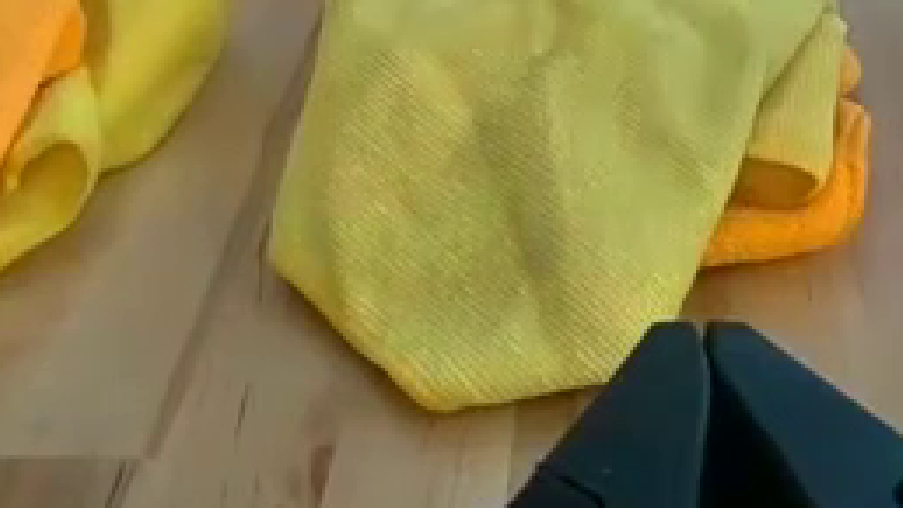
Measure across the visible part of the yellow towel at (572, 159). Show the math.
True span ≈ 15.1 cm
Opposite edges: (300, 130), (815, 186)
Span in pixels = √((815 − 300)² + (186 − 130)²) = 518 px
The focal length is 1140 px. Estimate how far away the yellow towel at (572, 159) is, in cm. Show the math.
Distance from the camera = focal length × true span / span in pixels = 1140 × 15.1 / 518 = 33.2 cm
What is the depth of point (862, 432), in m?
0.08
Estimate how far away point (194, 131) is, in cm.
40.1
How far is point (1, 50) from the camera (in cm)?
35.8
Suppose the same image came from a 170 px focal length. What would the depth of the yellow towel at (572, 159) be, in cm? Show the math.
Distance from the camera = focal length × true span / span in pixels = 170 × 15.1 / 518 = 5.0 cm
